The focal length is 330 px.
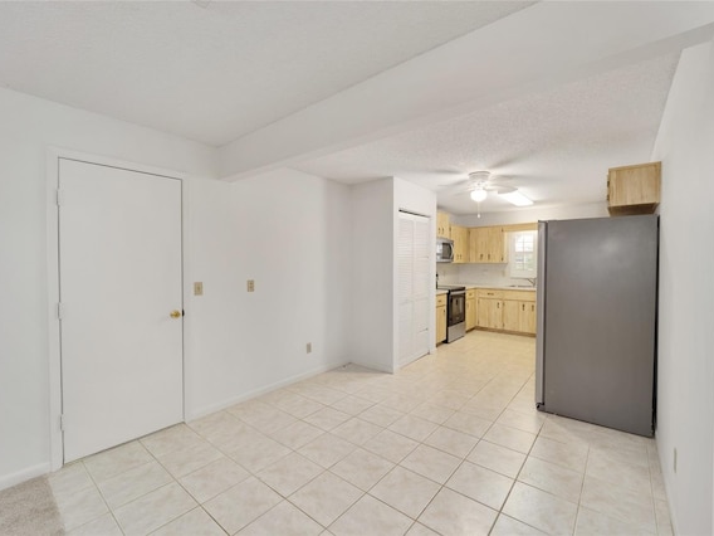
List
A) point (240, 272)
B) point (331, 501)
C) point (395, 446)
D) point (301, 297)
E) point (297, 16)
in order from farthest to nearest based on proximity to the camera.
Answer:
point (301, 297) → point (240, 272) → point (395, 446) → point (331, 501) → point (297, 16)

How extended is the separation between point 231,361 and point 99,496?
1.38m

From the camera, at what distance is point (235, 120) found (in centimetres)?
261

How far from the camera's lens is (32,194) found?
7.44 ft

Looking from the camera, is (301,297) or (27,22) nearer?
(27,22)

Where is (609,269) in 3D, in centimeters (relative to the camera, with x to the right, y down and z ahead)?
(220, 2, 277)

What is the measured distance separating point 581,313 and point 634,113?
1661mm

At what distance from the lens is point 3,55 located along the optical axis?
1807 millimetres

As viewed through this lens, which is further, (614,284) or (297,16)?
(614,284)

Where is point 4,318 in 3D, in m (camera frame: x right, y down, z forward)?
(-2.25, 0.33, 2.16)

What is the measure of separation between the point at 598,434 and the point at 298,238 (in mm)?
3504

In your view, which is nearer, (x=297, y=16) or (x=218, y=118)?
(x=297, y=16)

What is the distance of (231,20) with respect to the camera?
4.98 feet

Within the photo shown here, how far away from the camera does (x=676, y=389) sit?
1699mm

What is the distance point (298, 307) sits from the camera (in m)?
3.98

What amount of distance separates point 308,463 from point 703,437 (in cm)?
216

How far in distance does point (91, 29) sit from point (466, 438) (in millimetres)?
3496

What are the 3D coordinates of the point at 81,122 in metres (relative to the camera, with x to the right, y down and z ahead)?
(-2.02, -1.07, 2.46)

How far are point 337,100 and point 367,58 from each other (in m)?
0.42

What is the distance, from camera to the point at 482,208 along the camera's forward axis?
6.39 m

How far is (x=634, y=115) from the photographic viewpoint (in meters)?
2.33

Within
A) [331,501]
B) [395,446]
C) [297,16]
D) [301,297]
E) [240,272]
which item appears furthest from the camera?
[301,297]

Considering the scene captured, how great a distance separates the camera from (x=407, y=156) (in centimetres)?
332
